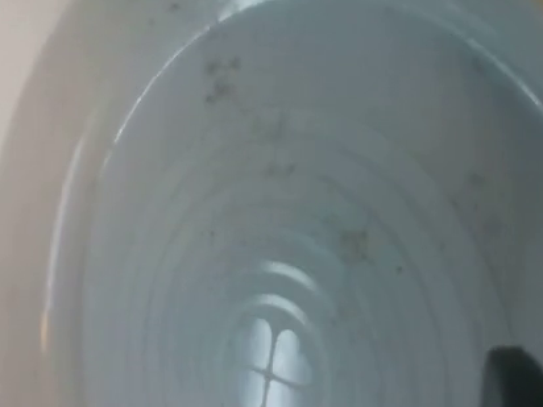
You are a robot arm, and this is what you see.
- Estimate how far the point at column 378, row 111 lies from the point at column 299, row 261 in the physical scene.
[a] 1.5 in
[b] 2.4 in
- a
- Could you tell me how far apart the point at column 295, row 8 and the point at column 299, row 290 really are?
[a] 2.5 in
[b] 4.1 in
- a
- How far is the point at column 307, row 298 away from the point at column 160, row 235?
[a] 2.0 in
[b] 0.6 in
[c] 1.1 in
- a
